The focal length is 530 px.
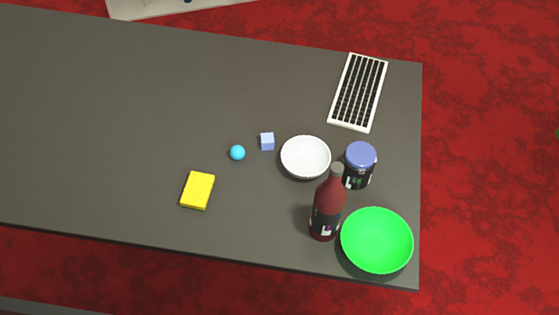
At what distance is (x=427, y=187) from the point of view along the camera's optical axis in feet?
7.843

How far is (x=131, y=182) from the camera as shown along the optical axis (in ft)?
4.814

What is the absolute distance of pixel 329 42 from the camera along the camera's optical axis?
2885mm

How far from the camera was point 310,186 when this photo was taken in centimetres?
148.2

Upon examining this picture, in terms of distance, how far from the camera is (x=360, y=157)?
4.580ft

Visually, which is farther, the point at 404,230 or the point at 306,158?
the point at 306,158

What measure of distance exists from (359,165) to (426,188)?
1.109 m

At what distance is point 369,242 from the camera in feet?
4.550

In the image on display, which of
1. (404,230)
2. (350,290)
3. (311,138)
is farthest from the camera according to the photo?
(350,290)

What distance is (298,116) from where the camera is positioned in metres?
1.621

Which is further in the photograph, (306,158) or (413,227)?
(306,158)

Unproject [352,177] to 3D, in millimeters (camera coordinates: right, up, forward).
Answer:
(197, -54, 1428)

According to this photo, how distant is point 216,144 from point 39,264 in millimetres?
1063

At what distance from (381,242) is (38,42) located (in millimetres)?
1262

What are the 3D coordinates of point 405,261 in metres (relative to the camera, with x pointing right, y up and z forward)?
(0.310, -0.257, 1.302)

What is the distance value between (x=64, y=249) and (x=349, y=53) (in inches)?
54.00

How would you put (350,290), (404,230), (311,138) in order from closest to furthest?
1. (404,230)
2. (311,138)
3. (350,290)

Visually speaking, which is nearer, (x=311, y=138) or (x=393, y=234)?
(x=393, y=234)

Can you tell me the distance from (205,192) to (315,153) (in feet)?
1.102

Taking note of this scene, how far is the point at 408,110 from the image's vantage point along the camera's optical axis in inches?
64.98

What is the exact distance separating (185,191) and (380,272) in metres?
0.551

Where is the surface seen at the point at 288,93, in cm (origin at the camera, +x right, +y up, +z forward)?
(2.7, 20.0, 167.1)

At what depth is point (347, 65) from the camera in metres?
1.728
